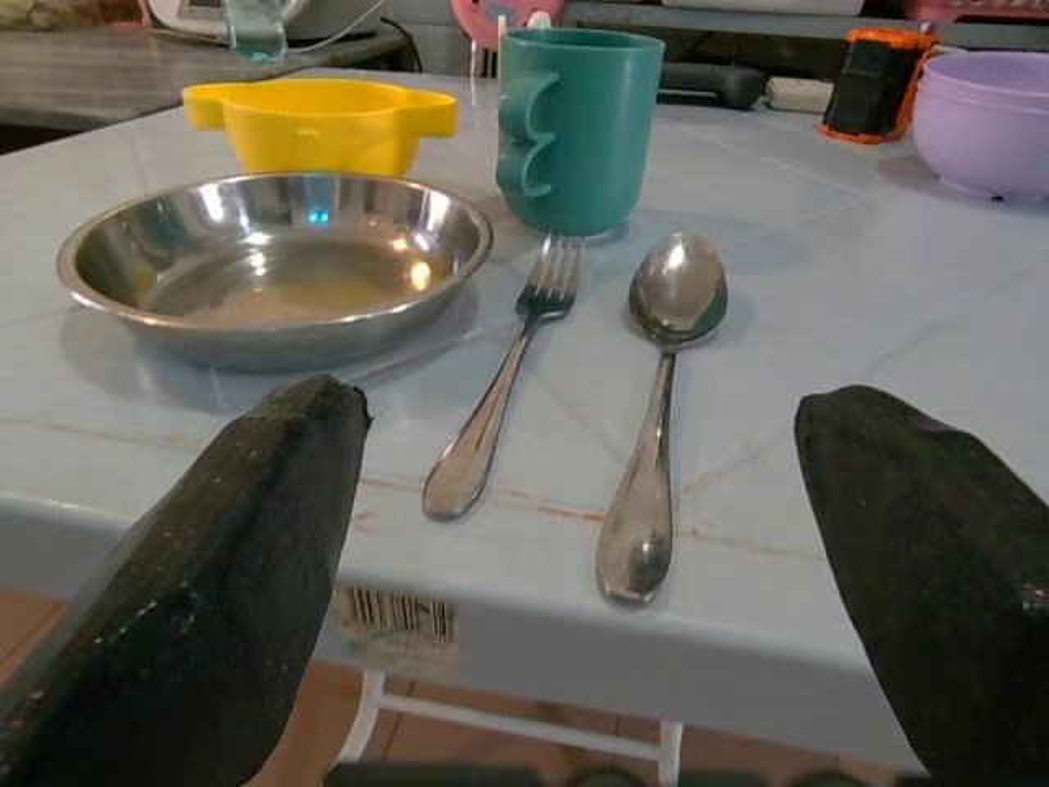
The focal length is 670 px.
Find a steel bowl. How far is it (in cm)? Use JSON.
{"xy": [289, 269], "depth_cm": 29.4}
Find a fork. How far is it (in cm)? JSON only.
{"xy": [456, 479], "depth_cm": 18.8}
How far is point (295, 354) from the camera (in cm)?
22.2
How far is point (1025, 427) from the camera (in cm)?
22.5
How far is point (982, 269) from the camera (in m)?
0.348
